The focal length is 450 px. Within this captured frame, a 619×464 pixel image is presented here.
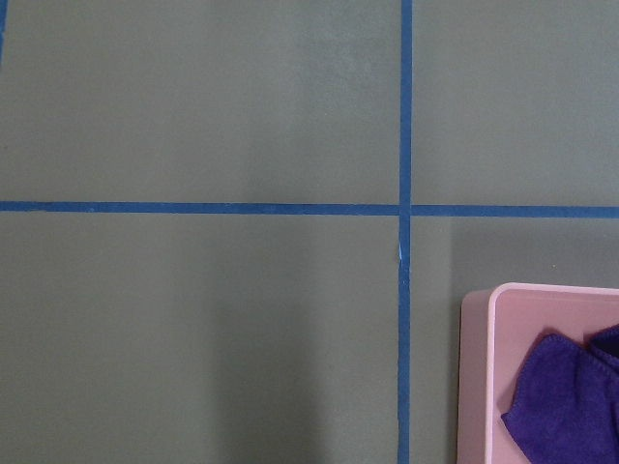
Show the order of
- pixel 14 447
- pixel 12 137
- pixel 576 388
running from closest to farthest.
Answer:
pixel 576 388 < pixel 14 447 < pixel 12 137

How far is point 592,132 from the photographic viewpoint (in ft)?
1.295

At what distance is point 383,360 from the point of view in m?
0.390

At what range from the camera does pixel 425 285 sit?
39.3 cm

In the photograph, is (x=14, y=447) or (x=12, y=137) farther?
(x=12, y=137)

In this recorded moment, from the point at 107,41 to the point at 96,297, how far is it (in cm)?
24.7

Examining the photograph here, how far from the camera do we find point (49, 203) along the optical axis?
1.391 feet

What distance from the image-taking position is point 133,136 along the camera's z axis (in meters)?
0.424

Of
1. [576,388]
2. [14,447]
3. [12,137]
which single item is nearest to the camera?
[576,388]

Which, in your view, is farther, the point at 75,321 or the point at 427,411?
the point at 75,321

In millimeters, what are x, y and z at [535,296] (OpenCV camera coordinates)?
(191, 56, 380)

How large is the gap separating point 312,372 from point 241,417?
74 mm

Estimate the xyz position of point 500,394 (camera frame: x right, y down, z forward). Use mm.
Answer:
(160, 139, 377)

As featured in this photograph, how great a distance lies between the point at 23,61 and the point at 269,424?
42.1cm

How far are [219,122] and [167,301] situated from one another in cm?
17.2

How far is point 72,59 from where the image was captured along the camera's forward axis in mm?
436

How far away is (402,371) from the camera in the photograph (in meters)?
0.388

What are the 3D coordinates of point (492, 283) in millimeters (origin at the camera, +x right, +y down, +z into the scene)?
(158, 46, 389)

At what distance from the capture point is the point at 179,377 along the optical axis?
15.76 inches

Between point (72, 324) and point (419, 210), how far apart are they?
334 millimetres

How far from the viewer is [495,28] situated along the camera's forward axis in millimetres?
410

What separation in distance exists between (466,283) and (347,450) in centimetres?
17.8

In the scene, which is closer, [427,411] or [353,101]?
[427,411]
